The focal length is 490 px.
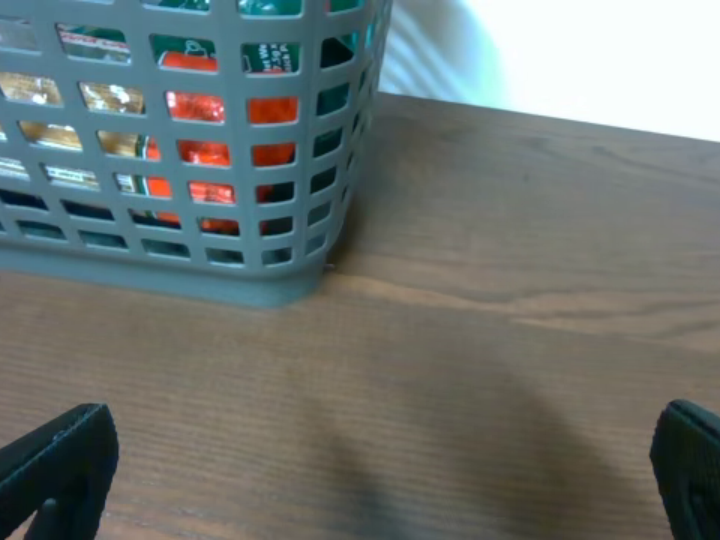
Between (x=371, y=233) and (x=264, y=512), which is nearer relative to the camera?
(x=264, y=512)

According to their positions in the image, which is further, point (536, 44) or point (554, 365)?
point (536, 44)

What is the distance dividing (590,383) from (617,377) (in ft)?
0.064

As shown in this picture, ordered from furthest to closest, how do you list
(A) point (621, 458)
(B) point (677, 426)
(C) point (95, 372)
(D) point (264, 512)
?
(C) point (95, 372) > (A) point (621, 458) > (D) point (264, 512) > (B) point (677, 426)

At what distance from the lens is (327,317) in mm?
318

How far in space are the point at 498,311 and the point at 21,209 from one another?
0.293 meters

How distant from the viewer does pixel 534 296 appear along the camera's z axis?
1.118 ft

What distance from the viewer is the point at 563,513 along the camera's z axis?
22.9cm

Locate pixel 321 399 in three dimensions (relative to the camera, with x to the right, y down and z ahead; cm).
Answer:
(-2.1, 7.2, 27.2)

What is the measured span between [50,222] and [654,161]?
0.549 meters

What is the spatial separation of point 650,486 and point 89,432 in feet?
0.860

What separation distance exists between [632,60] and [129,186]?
0.532m

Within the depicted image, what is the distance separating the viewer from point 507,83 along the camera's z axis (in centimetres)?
56.4

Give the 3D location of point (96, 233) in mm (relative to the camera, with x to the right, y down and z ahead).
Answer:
(-152, -21, 291)

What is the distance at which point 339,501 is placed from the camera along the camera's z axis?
0.231 metres

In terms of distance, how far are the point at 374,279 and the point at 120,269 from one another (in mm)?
164

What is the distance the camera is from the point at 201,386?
0.275 metres

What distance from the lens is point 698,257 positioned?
385 millimetres

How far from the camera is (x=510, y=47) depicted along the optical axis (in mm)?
537

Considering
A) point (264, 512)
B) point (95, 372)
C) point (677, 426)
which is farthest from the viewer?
point (95, 372)

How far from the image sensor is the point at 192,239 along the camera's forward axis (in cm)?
27.7

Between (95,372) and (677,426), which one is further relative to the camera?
(95,372)

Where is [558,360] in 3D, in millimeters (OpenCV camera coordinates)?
(125, 57, 299)
